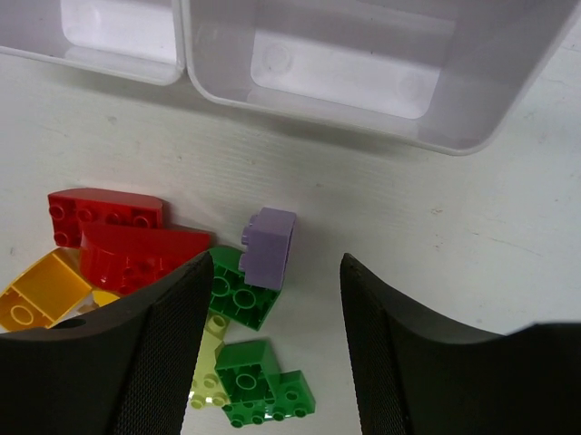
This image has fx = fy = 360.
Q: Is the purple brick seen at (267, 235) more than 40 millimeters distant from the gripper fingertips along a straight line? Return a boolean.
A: False
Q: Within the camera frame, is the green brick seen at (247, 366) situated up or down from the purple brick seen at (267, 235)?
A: Down
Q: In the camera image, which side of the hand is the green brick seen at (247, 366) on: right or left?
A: Left
